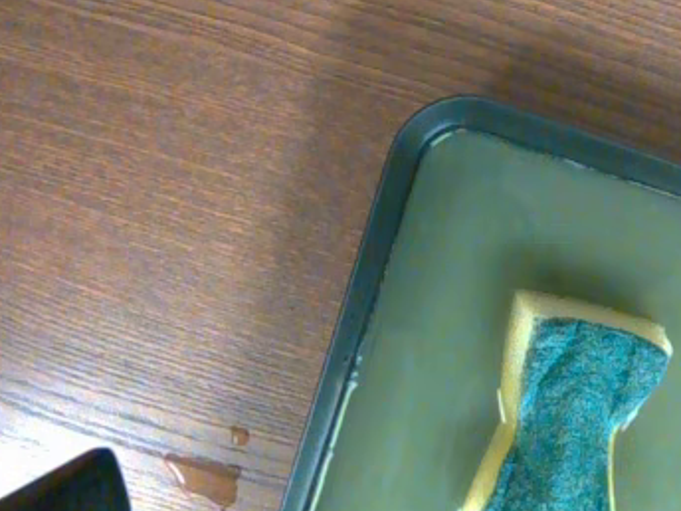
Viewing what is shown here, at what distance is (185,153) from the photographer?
0.260m

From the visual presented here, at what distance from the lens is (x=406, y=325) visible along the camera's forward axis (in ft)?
0.805

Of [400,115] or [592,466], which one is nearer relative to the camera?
[592,466]

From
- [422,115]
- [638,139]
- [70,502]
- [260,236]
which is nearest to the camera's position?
[70,502]

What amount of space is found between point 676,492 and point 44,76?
0.293 metres

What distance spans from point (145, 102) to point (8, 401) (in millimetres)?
135

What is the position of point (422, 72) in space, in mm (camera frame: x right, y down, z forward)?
(31, -69, 239)

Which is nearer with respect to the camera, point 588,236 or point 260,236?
point 588,236

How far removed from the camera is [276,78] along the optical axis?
0.819 feet

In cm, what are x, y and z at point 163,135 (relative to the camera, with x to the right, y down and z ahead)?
(-6.6, -4.6, 26.1)

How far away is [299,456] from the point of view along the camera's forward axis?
9.68 inches

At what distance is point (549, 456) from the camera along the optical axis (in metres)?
0.214

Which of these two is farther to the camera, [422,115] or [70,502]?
[422,115]

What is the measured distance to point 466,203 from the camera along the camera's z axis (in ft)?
0.771

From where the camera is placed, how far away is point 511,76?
23.2 centimetres

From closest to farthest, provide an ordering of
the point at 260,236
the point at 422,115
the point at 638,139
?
the point at 422,115, the point at 638,139, the point at 260,236

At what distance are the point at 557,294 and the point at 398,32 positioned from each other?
0.114 m

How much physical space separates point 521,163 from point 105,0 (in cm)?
16.9

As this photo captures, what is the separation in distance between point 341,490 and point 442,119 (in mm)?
149

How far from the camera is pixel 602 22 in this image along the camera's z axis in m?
0.224

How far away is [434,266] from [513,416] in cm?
6.2

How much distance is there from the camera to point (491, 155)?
0.757 feet

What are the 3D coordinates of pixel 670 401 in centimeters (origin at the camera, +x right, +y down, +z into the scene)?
(12.6, 5.6, 22.9)
